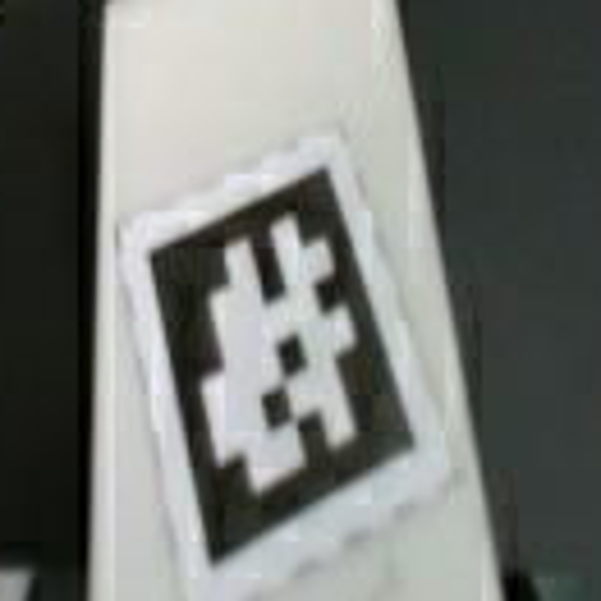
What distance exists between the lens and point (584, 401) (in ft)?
0.38

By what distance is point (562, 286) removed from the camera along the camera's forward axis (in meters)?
0.12

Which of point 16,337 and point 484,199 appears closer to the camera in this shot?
point 16,337

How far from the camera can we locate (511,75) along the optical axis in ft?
0.45

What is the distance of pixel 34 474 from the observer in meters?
0.10

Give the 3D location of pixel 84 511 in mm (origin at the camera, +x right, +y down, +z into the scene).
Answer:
(-30, 17, 99)

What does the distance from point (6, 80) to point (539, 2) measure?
10.0 centimetres

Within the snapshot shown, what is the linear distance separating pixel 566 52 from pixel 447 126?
27 mm

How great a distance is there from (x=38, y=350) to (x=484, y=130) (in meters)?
0.08

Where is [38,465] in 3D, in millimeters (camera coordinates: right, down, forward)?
(-37, 13, 100)

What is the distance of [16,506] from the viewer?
98 millimetres

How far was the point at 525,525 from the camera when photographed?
108 millimetres

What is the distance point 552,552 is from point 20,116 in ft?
0.30

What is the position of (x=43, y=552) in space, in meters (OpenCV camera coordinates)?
(-0.035, 0.019, 0.096)

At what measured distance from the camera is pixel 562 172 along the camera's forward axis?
13.1cm

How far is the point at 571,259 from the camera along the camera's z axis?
0.411 ft

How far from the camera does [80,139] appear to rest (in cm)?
12.0

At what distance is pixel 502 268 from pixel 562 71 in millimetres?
31

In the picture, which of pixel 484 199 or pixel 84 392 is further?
pixel 484 199
